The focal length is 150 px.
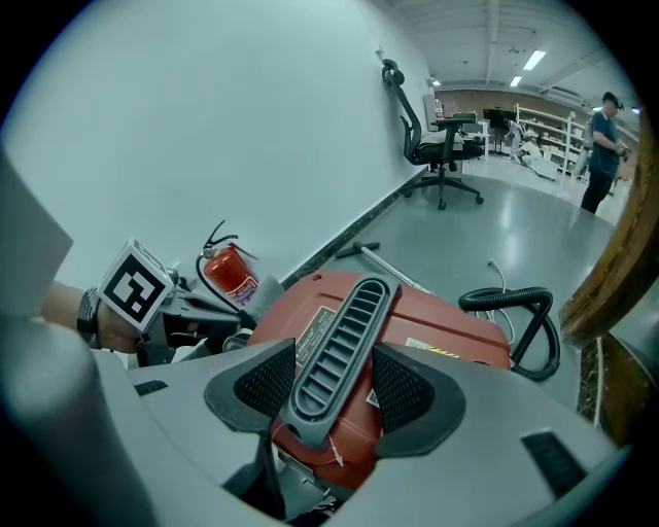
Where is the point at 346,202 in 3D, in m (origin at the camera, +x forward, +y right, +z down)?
(0.877, 0.090, -0.370)

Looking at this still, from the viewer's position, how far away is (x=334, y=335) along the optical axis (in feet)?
0.345

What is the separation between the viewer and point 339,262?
33.56 inches

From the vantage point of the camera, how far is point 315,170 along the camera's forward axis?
0.669m

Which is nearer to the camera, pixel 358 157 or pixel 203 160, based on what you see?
pixel 203 160

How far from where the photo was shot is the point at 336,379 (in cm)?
8.4

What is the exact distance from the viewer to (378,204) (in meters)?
1.092

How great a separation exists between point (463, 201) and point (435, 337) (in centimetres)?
144.6

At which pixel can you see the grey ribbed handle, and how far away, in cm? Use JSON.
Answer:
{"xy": [344, 329], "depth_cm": 10.2}

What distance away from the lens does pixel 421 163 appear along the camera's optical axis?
99.4 cm

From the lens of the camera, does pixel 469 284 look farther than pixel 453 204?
No

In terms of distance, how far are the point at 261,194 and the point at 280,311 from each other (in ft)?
1.792

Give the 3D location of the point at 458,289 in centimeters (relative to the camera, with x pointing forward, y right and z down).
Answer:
(53.9, 53.2, 10.4)

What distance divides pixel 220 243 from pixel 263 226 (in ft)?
0.666

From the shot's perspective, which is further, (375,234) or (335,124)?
(375,234)

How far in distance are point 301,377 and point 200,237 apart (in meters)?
0.587

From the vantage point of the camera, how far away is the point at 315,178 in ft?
2.252

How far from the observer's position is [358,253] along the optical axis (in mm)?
858
